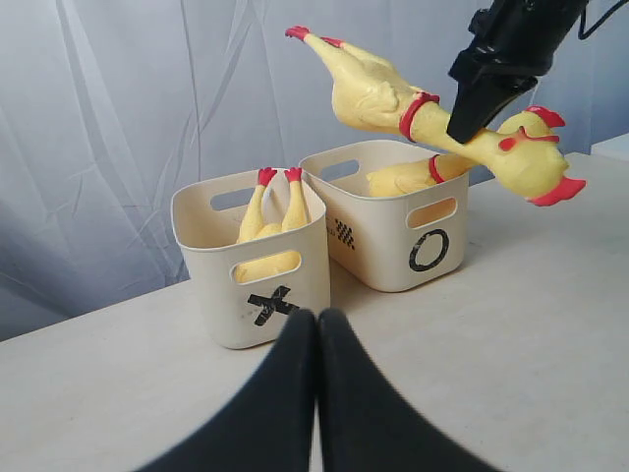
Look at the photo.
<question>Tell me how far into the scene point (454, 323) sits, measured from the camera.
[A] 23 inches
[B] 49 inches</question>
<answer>A</answer>
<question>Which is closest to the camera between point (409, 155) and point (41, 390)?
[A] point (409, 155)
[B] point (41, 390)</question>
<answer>B</answer>
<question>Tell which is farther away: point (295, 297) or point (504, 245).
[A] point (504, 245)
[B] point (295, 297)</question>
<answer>A</answer>
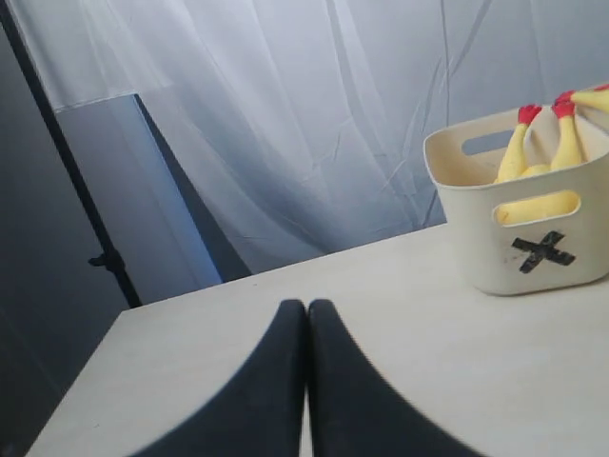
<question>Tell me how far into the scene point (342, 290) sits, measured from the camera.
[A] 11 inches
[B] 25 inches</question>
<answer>B</answer>
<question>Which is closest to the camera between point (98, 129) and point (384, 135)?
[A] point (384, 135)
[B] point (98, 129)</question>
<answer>A</answer>
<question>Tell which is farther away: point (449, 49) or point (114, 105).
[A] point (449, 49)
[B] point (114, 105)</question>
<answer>B</answer>
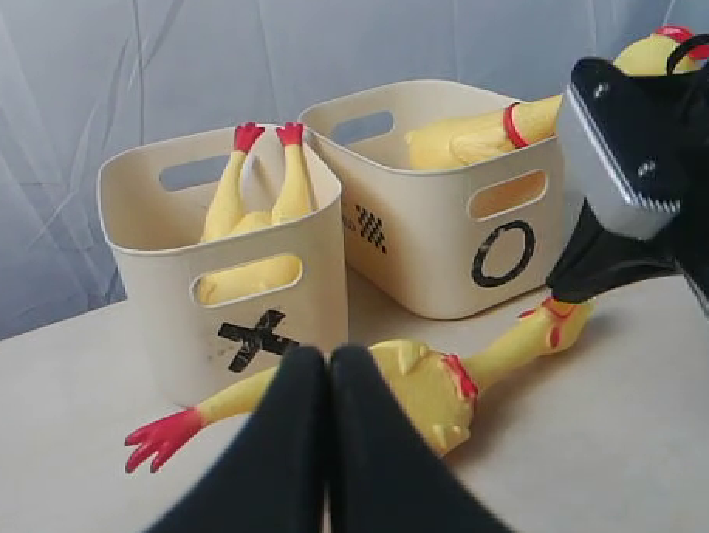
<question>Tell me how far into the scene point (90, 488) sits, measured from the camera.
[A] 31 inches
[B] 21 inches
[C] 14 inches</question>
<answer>B</answer>
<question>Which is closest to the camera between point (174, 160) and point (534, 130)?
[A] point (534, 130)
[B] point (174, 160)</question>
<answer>A</answer>
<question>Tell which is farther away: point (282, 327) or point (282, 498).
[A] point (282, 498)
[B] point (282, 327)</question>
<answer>B</answer>
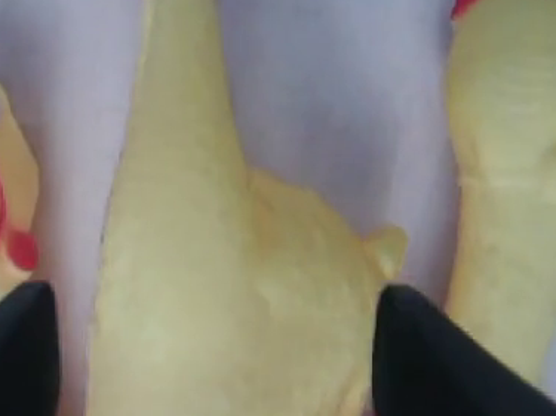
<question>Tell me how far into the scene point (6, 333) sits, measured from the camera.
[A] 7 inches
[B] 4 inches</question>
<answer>B</answer>
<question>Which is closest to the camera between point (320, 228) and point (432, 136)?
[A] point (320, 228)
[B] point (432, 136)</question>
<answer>A</answer>
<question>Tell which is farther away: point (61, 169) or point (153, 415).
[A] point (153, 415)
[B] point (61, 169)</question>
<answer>B</answer>
